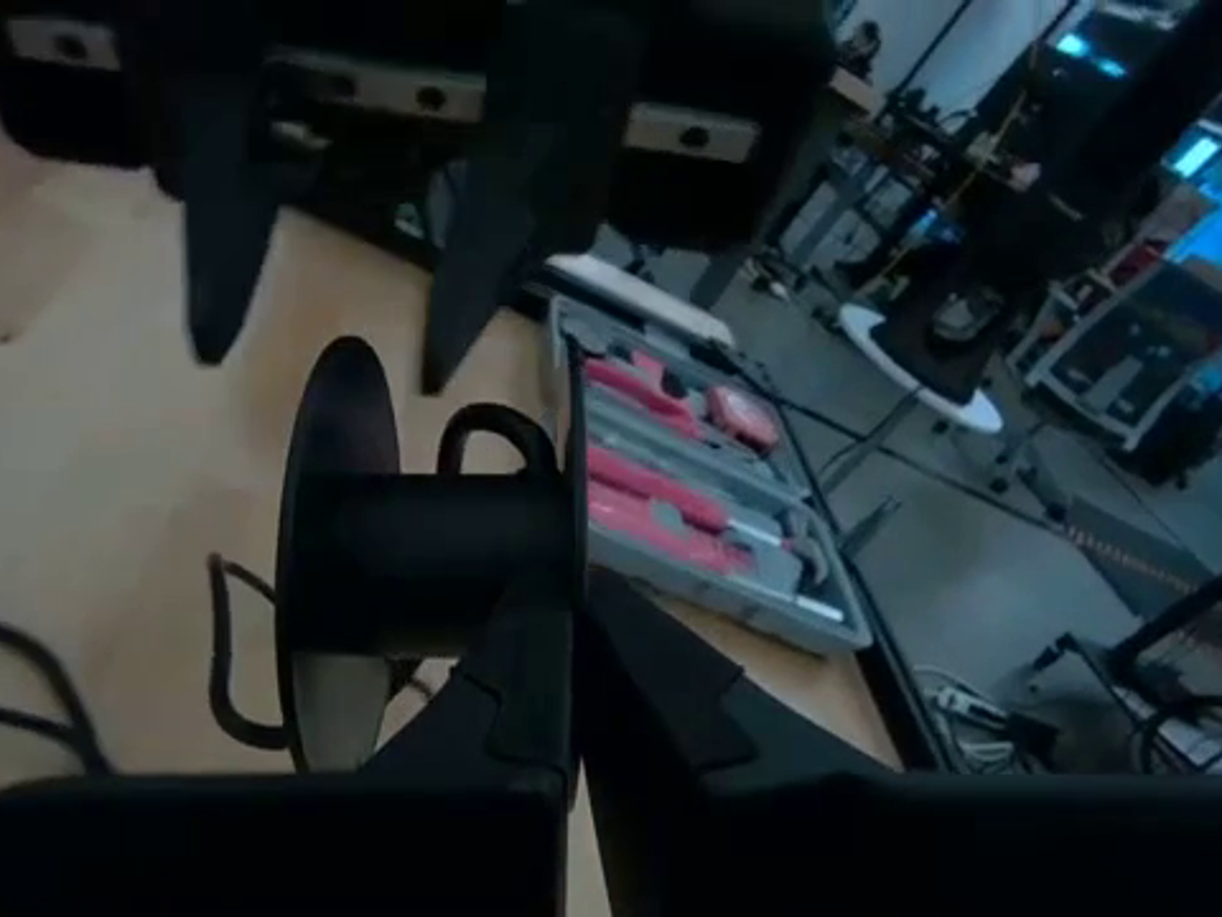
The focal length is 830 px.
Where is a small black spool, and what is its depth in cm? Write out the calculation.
Position in the image: (403, 546)
Opposite edges: (278, 554), (579, 554)
Size in pixels = 579 - 278 = 301 px
True size ≈ 4.2 cm
Depth = focal length · true size / size in pixels = 830 · 4.2 / 301 = 11.6 cm
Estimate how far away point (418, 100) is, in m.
0.19
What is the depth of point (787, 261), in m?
4.07
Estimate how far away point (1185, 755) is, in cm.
200.5
